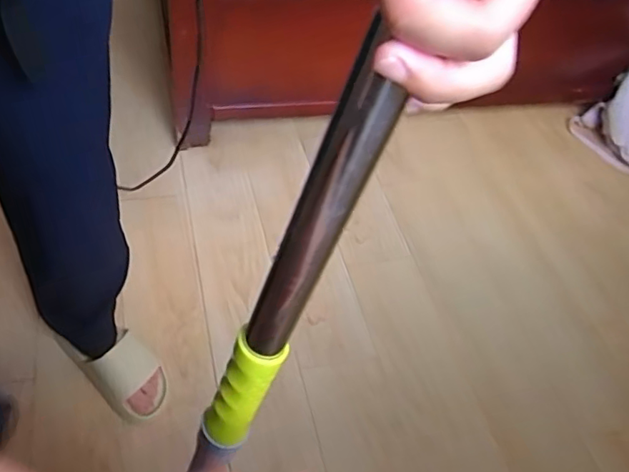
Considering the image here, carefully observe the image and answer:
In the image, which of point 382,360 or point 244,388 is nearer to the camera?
point 244,388

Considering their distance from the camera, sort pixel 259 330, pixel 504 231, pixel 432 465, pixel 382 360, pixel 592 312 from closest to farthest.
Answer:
pixel 259 330
pixel 432 465
pixel 382 360
pixel 592 312
pixel 504 231

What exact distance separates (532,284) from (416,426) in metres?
0.44

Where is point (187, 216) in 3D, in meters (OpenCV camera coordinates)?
(-0.276, -0.042, 1.122)

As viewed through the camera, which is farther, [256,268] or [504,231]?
[504,231]

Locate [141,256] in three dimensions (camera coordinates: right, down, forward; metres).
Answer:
(-0.342, 0.040, 1.019)

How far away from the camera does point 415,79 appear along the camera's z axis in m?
0.18

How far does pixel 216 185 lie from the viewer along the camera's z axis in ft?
3.92

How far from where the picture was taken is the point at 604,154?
1.48m

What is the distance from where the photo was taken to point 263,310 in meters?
0.28

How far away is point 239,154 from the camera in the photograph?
124.8cm

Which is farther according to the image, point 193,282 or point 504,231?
point 504,231

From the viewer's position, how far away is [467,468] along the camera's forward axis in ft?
3.01

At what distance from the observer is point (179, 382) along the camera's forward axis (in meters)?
0.89

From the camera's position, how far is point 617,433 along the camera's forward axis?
39.69 inches

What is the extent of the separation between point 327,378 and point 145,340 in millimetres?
316

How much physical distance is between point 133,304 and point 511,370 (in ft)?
2.29

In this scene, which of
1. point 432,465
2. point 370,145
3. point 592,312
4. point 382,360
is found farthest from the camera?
point 592,312

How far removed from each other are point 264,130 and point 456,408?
73.2 centimetres

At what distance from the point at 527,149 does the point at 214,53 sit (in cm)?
86.0

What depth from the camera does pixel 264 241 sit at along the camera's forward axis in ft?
3.66

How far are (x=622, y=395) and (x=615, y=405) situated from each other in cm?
2.9

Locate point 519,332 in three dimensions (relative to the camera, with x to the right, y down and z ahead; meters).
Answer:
(0.384, 0.186, 1.103)
